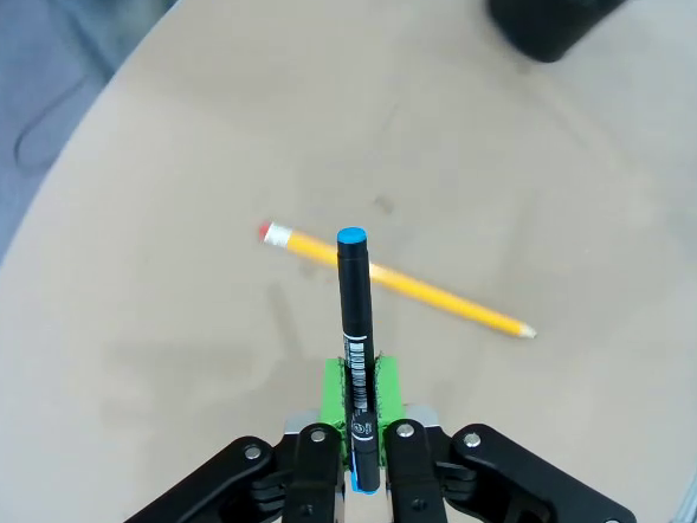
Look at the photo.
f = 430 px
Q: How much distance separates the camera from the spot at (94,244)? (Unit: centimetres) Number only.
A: 21.8
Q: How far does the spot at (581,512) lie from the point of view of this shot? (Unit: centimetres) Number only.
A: 6.9
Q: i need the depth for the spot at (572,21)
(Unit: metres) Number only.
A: 0.228
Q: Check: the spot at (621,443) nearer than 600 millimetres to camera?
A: yes
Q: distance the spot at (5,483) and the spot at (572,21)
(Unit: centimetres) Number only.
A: 48.9
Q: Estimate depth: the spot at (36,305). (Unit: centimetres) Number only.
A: 20.7
